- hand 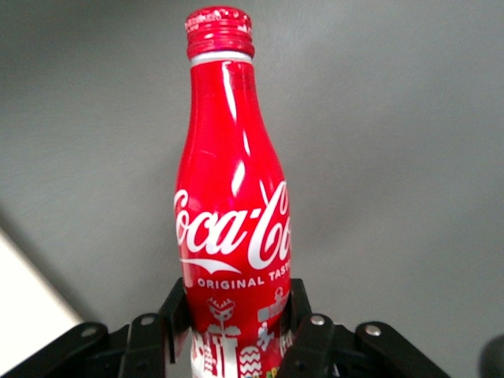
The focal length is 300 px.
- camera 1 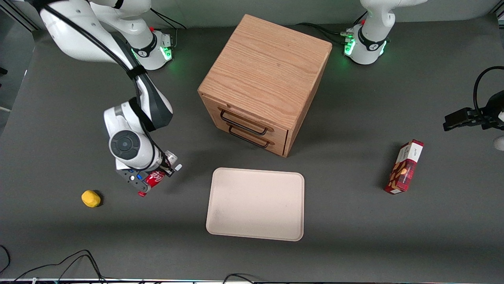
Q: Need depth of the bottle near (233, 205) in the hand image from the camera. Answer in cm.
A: approximately 11.2 cm
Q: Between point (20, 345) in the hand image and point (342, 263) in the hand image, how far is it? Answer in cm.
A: approximately 31.6 cm
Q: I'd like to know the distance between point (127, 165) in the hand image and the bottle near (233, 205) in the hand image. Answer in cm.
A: approximately 19.3 cm
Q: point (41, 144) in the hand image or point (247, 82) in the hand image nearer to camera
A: point (247, 82) in the hand image
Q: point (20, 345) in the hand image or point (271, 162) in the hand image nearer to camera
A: point (271, 162) in the hand image
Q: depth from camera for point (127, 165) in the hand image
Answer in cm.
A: approximately 27.1 cm
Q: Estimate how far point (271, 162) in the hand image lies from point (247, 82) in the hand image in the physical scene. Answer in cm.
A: approximately 3.4 cm
